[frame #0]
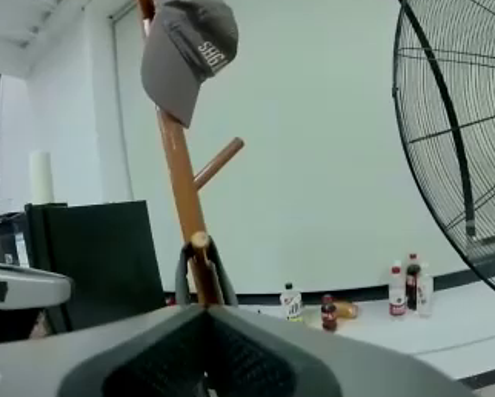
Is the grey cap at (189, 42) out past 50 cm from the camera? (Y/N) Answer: N
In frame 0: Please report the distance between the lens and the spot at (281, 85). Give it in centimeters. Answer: The spot at (281, 85) sits about 104.9 cm away.
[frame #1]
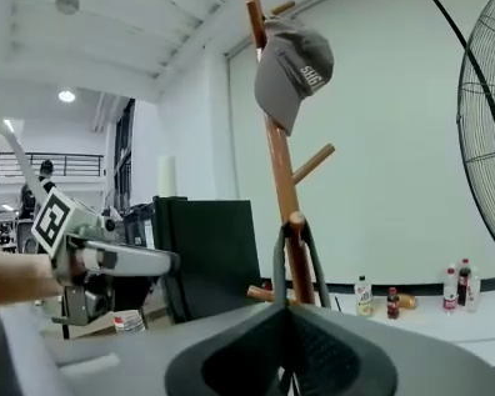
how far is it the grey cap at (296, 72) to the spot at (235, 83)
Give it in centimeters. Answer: Around 164.0 cm.
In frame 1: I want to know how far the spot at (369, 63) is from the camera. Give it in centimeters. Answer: It's about 85.0 cm away.
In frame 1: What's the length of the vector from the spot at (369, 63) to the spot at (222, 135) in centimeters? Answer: They're about 120.9 cm apart.
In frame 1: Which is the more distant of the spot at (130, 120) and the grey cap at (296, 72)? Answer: It's the spot at (130, 120).
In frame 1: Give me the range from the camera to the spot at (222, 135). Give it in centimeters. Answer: 159.9 cm, roughly.
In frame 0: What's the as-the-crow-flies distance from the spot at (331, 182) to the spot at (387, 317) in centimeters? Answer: Somewhere around 63.3 cm.
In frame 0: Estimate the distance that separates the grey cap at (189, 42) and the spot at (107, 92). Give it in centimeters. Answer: 145.6 cm
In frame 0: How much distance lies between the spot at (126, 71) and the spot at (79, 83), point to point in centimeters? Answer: Roughly 35.5 cm.
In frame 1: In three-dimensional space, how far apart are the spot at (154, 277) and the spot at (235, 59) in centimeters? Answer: Close to 207.5 cm.
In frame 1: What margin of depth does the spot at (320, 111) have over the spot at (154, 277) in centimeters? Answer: I'd say 87.9 cm.
